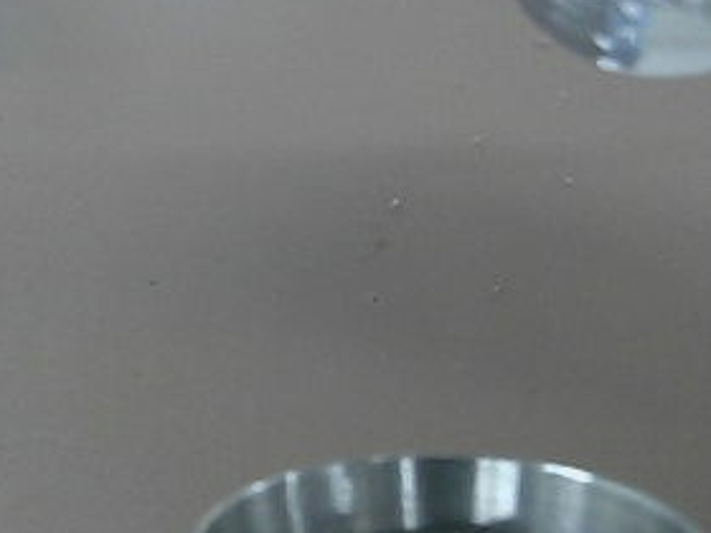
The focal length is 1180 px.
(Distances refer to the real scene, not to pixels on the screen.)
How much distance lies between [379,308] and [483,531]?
34.7 centimetres

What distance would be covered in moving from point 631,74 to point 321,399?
0.27 metres

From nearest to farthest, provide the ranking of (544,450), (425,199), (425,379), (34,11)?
(544,450) → (425,379) → (425,199) → (34,11)

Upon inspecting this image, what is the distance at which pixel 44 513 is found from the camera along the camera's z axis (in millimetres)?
402

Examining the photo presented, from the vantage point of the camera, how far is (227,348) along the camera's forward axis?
0.46 m

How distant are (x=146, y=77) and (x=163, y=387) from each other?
0.794ft

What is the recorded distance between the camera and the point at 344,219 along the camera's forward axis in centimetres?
52.6

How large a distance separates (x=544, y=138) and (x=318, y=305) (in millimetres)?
155

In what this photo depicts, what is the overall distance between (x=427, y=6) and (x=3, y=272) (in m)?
0.30

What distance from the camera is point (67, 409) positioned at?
1.448 ft

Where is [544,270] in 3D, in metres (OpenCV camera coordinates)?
(0.078, 0.002, 0.489)

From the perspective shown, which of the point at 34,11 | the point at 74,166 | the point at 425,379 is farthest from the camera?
the point at 34,11

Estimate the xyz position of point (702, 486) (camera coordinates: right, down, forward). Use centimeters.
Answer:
(11.6, 7.4, 39.5)

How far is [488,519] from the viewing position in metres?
0.13

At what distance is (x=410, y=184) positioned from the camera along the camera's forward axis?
544mm

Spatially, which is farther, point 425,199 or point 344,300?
point 425,199

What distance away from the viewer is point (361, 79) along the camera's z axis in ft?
2.04

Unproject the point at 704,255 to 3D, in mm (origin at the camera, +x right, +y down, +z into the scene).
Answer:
(144, -5, 490)

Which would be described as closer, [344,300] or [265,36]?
[344,300]

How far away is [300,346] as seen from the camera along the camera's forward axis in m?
0.46

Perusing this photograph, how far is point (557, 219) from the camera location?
51.6 centimetres

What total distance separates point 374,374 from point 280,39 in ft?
0.91

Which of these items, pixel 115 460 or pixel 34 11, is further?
pixel 34 11
